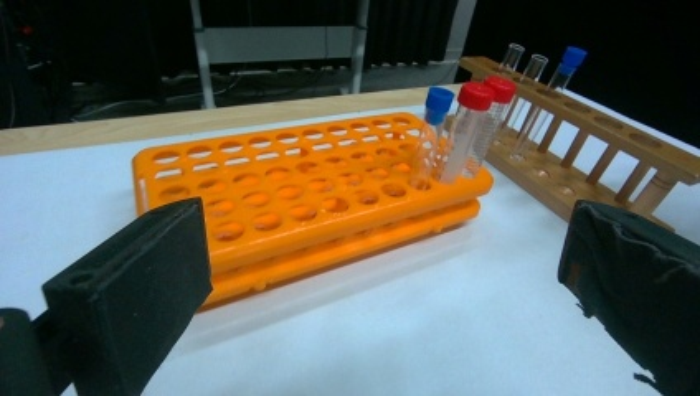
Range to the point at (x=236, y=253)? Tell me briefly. It's roughly 7.6 inches from the lens.
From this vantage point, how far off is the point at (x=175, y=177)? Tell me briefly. Roughly 9.4 inches from the viewpoint.
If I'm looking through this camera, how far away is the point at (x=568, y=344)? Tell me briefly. It's 8.8 inches away.
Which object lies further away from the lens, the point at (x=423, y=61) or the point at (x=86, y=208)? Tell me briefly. The farther one is the point at (x=423, y=61).
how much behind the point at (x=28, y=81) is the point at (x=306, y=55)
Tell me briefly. The point at (x=306, y=55) sits 23.8 inches further back.
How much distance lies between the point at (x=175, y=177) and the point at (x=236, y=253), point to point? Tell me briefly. It's about 3.3 inches.
